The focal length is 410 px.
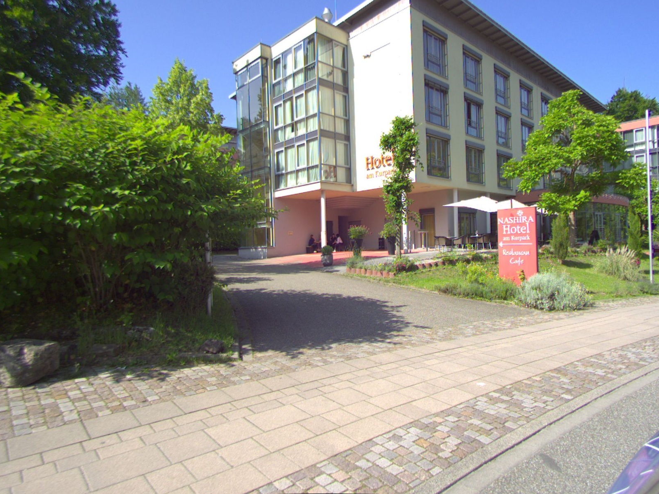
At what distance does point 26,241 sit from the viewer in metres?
5.09

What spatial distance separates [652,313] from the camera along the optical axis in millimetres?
9156

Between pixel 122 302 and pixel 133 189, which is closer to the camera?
pixel 133 189

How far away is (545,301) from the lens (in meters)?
10.8

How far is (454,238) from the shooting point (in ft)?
68.0

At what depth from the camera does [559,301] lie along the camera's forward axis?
9937 mm

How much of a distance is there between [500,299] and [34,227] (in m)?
10.1

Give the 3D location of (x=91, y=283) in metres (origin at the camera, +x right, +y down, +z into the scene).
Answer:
(-3.34, 0.49, 5.74)

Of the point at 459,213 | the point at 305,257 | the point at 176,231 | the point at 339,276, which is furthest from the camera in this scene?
the point at 459,213

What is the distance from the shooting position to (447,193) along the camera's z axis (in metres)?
25.1

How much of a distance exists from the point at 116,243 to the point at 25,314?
1.63 meters

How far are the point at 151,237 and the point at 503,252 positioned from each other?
1007 cm

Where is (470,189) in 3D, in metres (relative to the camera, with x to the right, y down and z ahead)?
(9.31, -3.61, 26.91)

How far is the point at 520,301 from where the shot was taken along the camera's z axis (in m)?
10.5

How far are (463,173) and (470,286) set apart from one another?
15.4m

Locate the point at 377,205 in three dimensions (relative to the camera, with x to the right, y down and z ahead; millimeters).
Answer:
(3419, -2865, 29256)

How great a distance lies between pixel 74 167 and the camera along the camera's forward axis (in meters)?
4.71

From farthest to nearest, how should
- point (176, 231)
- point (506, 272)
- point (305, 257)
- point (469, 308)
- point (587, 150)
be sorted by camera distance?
point (305, 257) > point (587, 150) > point (506, 272) > point (469, 308) > point (176, 231)

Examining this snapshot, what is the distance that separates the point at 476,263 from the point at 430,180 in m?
10.9

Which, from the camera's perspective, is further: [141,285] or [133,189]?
[141,285]

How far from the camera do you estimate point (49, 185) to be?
4879mm

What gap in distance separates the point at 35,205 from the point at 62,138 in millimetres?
1015
